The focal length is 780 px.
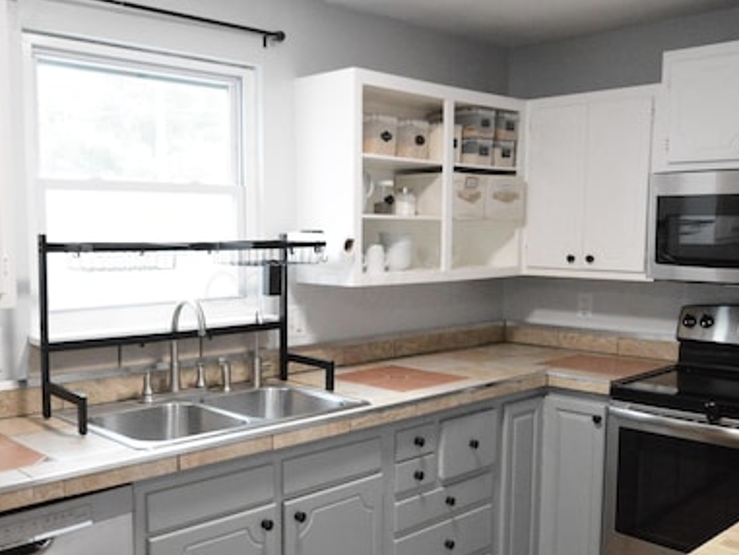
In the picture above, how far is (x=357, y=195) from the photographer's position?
2.92 meters

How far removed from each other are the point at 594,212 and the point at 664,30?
87 cm

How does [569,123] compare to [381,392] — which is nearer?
[381,392]

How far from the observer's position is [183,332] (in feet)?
8.47

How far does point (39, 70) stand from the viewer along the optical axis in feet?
8.00

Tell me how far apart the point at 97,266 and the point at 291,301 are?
32.7 inches

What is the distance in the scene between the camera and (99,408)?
8.04 feet

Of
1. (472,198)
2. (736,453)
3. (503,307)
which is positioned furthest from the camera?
(503,307)

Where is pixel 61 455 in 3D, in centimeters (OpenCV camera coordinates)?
(-79, 45, 195)

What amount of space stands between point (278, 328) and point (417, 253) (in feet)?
2.60

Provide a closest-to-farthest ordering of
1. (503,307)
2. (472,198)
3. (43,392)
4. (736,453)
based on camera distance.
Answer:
(43,392)
(736,453)
(472,198)
(503,307)

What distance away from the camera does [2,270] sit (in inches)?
79.0

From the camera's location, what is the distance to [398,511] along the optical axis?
8.85 feet

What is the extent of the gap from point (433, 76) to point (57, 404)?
89.2 inches

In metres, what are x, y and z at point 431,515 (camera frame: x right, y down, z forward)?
(0.22, 0.86, 2.83)

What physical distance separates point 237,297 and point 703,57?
203cm

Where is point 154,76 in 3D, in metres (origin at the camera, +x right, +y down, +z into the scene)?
(-0.76, -0.70, 2.71)

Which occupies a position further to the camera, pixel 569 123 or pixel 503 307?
pixel 503 307

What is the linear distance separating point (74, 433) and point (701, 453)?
82.8 inches

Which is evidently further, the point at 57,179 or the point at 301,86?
the point at 301,86

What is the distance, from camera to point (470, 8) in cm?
334

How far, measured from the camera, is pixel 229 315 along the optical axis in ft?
9.59

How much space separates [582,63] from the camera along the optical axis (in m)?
3.86
